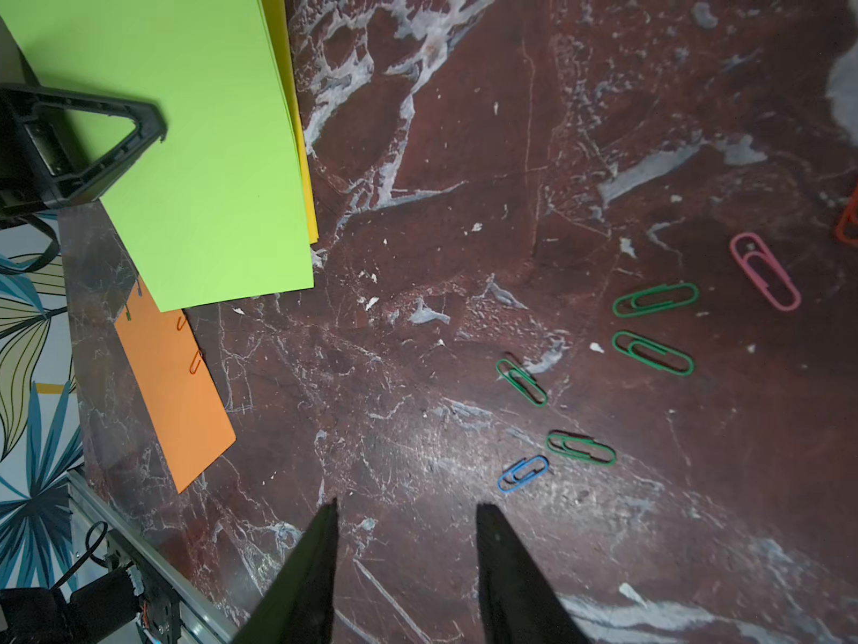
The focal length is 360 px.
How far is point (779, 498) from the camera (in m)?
0.13
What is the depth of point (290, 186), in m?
0.24
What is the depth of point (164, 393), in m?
0.39
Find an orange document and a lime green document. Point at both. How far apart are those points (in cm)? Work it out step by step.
Orange document: at (172, 384), depth ≈ 38.1 cm
Lime green document: at (212, 167), depth ≈ 24.8 cm
Difference across the image ≈ 19.7 cm
Depth difference = 38.1 - 24.8 = 13.3 cm
Distance = √(difference across the image² + depth difference²) = √(19.7² + 13.3²) = 23.8 cm
